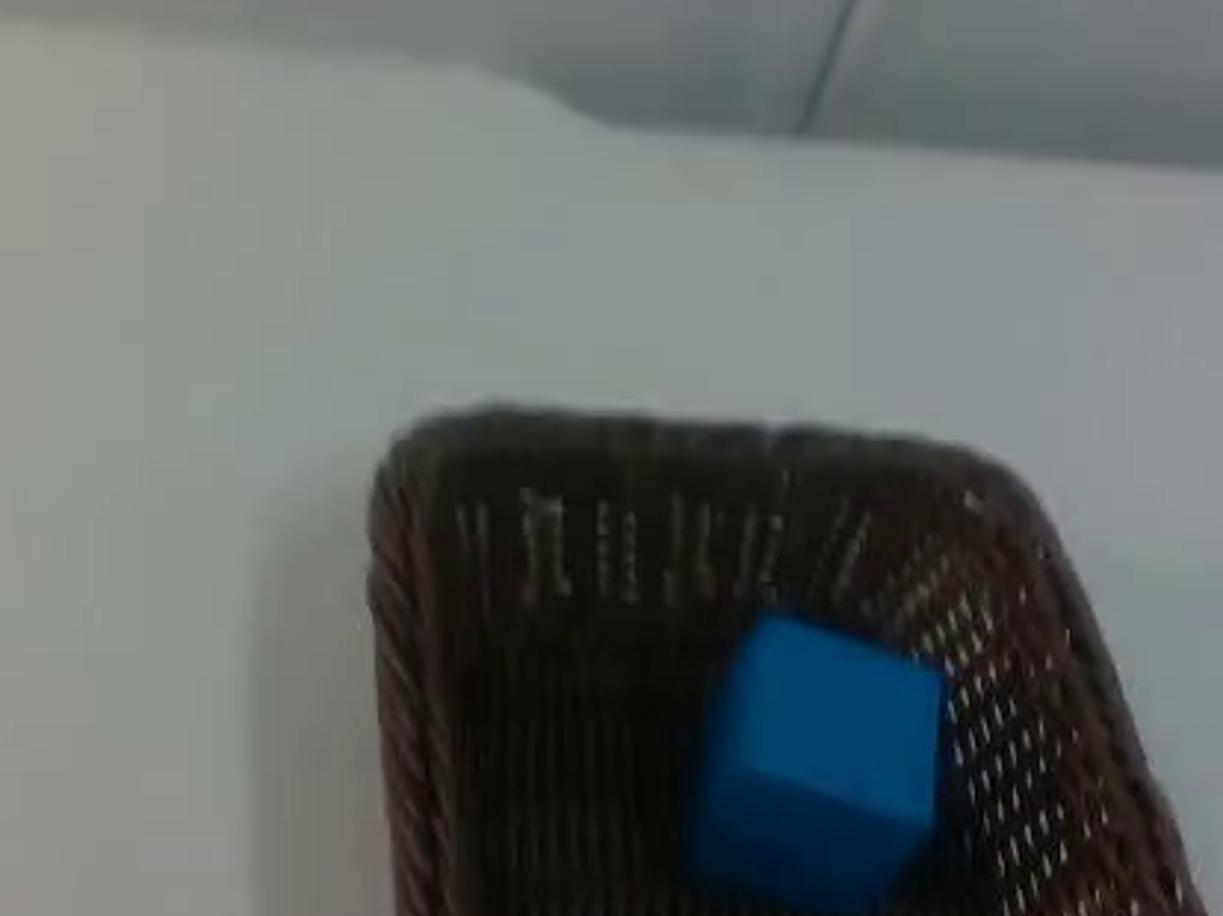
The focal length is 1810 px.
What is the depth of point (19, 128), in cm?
62.3
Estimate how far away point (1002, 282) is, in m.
0.672
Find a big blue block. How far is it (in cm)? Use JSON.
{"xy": [816, 784], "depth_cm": 43.2}
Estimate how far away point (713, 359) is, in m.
0.616
